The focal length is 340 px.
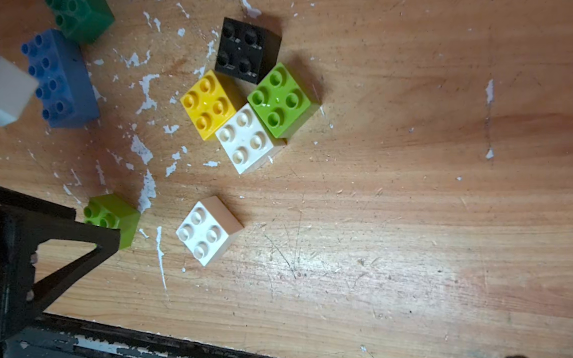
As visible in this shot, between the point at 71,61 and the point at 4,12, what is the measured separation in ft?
0.32

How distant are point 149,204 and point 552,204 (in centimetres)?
28.8

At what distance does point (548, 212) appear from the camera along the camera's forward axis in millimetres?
169

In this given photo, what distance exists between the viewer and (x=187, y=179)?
0.903 ft

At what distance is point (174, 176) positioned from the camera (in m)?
0.28

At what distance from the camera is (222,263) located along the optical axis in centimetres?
27.1

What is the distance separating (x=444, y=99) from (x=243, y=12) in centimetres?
14.6

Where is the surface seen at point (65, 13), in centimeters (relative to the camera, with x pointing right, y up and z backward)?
(-15.6, 11.2, -27.9)

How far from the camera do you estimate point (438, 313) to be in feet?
0.66

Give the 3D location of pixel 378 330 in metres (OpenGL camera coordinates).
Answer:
(0.064, -0.097, -0.221)

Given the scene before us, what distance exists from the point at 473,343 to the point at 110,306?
30.1 centimetres

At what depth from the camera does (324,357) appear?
241mm

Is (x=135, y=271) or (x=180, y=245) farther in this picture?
(x=135, y=271)

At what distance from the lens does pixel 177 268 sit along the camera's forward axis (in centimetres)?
29.0

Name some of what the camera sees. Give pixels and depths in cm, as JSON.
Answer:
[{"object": "yellow brick", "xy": [207, 105], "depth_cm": 24.1}, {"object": "blue brick", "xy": [61, 79], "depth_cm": 28.8}, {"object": "lego", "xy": [246, 136], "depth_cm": 23.0}, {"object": "loose white brick", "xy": [207, 230], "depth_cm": 25.6}, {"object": "counter", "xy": [549, 100], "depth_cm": 16.3}]

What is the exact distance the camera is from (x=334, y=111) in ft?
0.72

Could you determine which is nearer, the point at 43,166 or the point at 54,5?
the point at 54,5

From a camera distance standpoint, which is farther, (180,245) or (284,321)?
(180,245)
